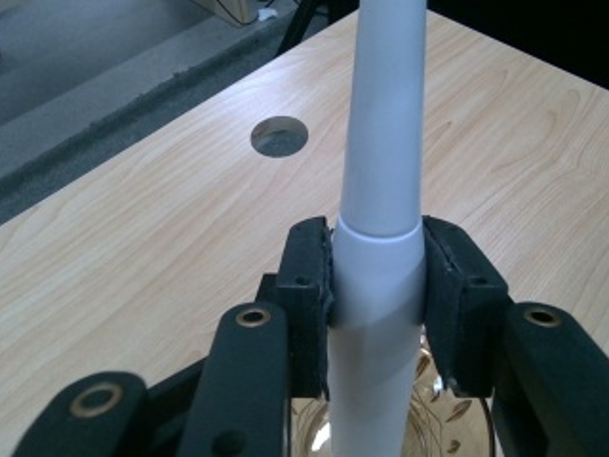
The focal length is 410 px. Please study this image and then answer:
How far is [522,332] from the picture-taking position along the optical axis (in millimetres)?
65

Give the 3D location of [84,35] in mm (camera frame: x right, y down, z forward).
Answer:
(-787, -695, 1529)

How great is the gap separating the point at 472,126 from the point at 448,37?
0.133m

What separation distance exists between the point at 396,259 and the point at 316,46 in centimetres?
38.9

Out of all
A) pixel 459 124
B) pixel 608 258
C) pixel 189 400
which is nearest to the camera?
pixel 189 400

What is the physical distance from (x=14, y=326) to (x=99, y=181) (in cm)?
12.1

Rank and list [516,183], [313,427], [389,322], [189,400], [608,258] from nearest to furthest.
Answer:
[189,400], [389,322], [313,427], [608,258], [516,183]

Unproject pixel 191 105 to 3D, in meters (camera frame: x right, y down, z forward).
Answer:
(-0.347, -0.379, 1.298)

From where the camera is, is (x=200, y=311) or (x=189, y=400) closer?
(x=189, y=400)

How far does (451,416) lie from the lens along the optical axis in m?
0.170

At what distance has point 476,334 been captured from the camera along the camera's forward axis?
75 millimetres

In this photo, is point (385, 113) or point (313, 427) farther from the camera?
point (313, 427)

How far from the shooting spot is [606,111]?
347mm

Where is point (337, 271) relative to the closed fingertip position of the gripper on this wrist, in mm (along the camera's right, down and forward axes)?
(-10, 2, -20)

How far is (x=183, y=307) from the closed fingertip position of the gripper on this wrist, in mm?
194

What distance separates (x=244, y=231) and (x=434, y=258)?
22.8cm

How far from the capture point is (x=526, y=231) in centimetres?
28.6

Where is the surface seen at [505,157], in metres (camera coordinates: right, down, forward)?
(0.164, -0.058, 0.326)

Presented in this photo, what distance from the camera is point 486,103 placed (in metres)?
0.361

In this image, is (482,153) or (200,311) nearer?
(200,311)

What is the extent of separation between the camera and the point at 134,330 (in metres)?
0.269

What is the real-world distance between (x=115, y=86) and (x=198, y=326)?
1320mm

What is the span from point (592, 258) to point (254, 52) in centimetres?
137.1

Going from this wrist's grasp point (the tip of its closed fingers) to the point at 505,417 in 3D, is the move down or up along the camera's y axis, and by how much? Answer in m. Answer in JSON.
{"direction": "down", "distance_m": 0.025}

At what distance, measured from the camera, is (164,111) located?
1295mm

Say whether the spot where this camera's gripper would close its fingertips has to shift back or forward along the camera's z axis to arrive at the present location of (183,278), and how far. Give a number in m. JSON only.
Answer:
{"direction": "forward", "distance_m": 0.174}

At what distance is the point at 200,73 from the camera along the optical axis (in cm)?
138.3
